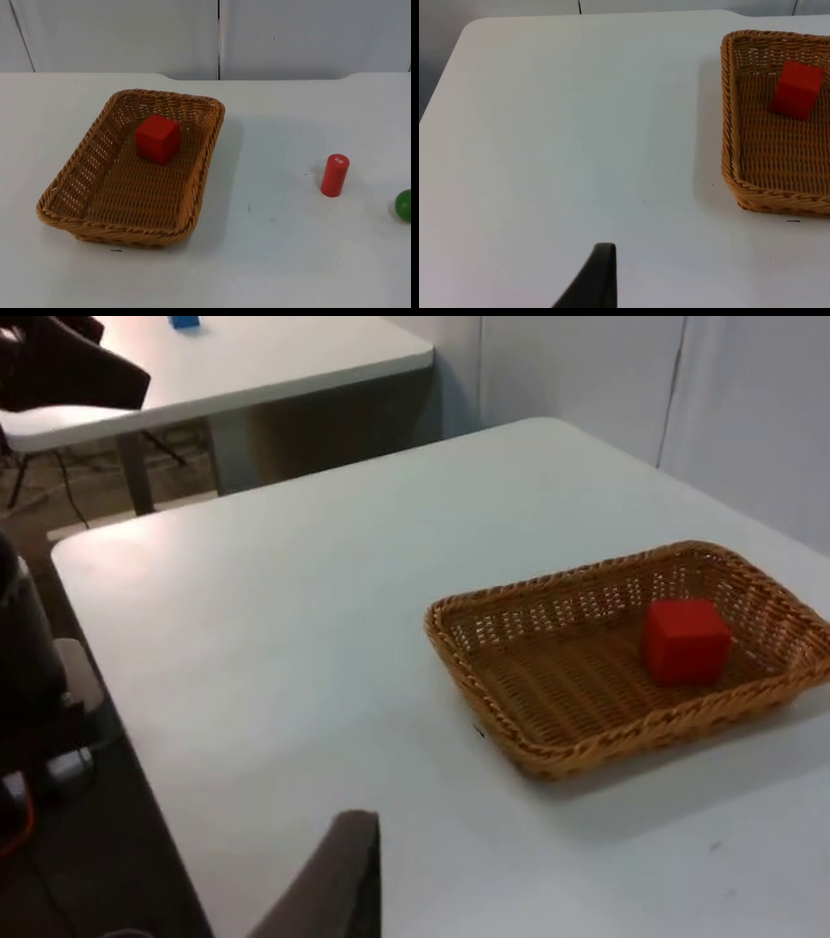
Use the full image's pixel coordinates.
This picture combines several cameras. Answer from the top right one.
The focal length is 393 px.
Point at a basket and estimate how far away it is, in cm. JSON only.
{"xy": [779, 122], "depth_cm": 52.0}
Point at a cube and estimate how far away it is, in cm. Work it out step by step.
Location: (797, 88)
Opposite edges: (789, 116), (805, 64)
Apparent size = sqrt((805 - 789)^2 + (116 - 64)^2) = 54 px
Real size ≈ 6.8 cm
Depth = focal length * real size / apparent size = 393 * 6.8 / 54 = 49.5 cm
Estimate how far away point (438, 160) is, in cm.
51.3
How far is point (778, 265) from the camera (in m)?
0.41
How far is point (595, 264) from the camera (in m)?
0.11
